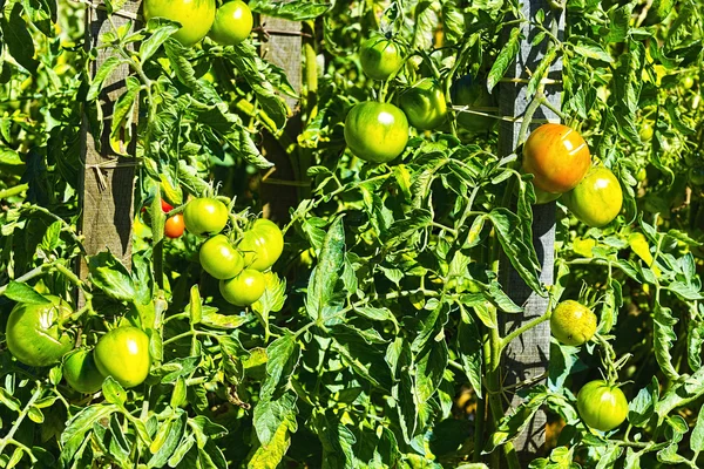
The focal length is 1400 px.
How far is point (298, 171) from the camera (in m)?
1.939
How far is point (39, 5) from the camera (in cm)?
137.0
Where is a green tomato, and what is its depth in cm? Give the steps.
Position in the image: (39, 332)
Opposite edges: (21, 361), (60, 298)
Apparent span = sqrt((60 - 21)^2 + (361 - 298)^2) = 74 px
Actual span: about 7.2 cm
Depth = focal length * actual span / apparent span = 1400 * 7.2 / 74 = 136.2 cm
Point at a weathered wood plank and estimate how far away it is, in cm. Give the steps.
Position in the image: (271, 148)
Opposite edges: (281, 218), (285, 21)
Apparent span = sqrt((285 - 281)^2 + (218 - 21)^2) = 197 px
Actual span: about 27.6 cm
Depth = focal length * actual span / apparent span = 1400 * 27.6 / 197 = 196.1 cm
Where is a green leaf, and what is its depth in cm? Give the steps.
Position in the image: (326, 271)
Opposite edges: (313, 318), (340, 217)
Apparent span = sqrt((340 - 313)^2 + (318 - 217)^2) = 105 px
Actual span: about 10.1 cm
Depth = focal length * actual span / apparent span = 1400 * 10.1 / 105 = 134.7 cm
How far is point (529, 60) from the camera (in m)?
1.530
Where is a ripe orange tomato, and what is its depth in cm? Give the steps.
Position in the image: (556, 157)
Opposite edges: (541, 126), (572, 188)
Apparent span = sqrt((572 - 541)^2 + (188 - 126)^2) = 69 px
Actual span: about 7.1 cm
Depth = focal length * actual span / apparent span = 1400 * 7.1 / 69 = 144.1 cm
